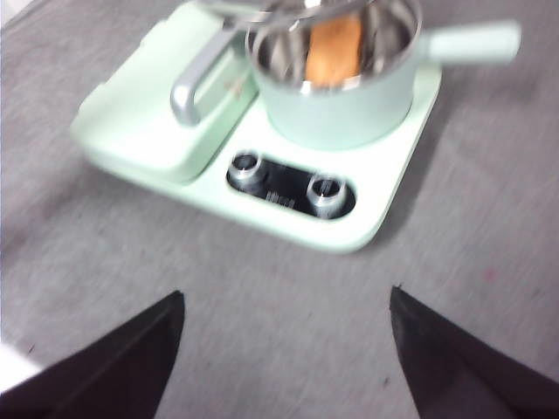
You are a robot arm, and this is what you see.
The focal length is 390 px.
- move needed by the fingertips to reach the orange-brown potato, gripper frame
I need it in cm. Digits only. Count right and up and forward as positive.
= (4.2, 7.8, 26.9)
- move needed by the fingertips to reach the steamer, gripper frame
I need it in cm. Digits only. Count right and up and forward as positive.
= (4.3, 2.5, 24.3)
